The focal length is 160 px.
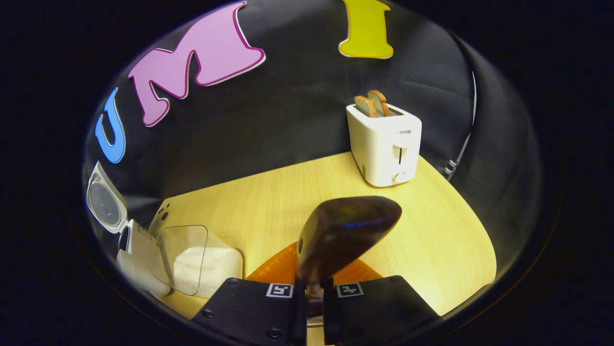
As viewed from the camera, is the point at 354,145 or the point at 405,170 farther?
the point at 354,145

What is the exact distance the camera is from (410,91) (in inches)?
11.75

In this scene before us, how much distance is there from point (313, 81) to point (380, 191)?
32.0 cm

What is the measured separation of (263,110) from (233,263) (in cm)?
38.0

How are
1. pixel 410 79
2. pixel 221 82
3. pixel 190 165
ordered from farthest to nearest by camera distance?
pixel 190 165, pixel 410 79, pixel 221 82

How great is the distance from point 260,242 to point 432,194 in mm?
405

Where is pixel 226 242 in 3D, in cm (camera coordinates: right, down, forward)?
(-19.7, 17.9, 30.3)

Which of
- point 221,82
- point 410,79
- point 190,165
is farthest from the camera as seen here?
point 190,165

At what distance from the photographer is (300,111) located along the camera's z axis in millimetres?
345

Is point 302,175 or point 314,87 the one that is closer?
point 314,87

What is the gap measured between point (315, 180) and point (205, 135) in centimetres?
33.6

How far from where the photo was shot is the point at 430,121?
1.156ft

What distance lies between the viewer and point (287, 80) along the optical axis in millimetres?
271

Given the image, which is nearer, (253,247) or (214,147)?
(253,247)

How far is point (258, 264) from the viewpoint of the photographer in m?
0.250

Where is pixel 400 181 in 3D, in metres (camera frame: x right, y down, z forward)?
(0.197, 0.009, 0.285)

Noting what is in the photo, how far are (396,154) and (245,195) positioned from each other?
1.326ft

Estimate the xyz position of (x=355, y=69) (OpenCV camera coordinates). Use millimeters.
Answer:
(112, -288, 264)

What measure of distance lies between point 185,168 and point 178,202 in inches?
8.77

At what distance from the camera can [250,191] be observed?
434mm

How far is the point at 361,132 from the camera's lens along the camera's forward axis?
277 mm

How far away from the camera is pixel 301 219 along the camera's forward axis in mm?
320

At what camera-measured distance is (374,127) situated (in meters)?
0.229
